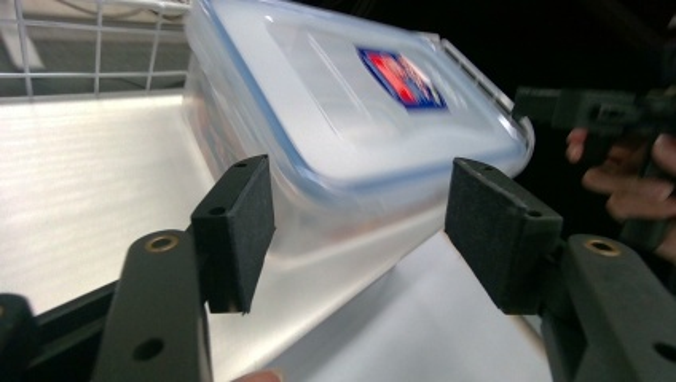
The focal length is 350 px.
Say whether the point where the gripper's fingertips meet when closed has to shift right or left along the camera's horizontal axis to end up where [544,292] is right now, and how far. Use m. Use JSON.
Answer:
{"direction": "right", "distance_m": 0.044}

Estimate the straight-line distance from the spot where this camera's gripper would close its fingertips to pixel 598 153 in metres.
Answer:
0.25

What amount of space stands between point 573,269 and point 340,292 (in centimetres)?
34.8

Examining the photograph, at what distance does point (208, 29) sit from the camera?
0.482ft

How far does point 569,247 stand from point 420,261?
18.18 inches

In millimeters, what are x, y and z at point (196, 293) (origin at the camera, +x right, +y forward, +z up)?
(-25, 61, -18)

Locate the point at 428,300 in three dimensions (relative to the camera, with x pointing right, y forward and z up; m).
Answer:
(0.125, 0.482, -0.152)

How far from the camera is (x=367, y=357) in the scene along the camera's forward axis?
384mm

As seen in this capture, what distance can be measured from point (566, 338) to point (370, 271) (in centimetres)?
37.5

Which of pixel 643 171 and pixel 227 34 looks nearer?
pixel 227 34

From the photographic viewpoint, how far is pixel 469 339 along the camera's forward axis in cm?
47.5

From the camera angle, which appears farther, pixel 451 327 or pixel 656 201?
pixel 451 327

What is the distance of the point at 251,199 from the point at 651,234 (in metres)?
0.30

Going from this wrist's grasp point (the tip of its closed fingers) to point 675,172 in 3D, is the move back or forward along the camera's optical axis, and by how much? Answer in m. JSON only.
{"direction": "forward", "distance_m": 0.118}

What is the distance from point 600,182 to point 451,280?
300 mm

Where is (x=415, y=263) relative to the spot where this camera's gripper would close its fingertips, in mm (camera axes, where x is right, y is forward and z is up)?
(109, 403, -111)

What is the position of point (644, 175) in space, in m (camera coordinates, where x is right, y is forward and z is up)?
(0.211, 0.236, 0.011)

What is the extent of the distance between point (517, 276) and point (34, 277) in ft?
1.12

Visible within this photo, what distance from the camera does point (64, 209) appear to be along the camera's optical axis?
0.31m

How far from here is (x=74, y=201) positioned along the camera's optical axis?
0.31 m

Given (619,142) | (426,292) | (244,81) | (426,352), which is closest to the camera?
(244,81)

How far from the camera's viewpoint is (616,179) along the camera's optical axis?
0.26 m

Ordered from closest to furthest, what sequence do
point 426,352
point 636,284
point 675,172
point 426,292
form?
point 636,284
point 675,172
point 426,352
point 426,292

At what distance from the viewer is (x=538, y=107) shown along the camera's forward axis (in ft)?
0.86

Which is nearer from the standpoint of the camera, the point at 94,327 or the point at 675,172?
the point at 94,327

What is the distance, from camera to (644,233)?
25.6 centimetres

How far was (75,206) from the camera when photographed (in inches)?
12.28
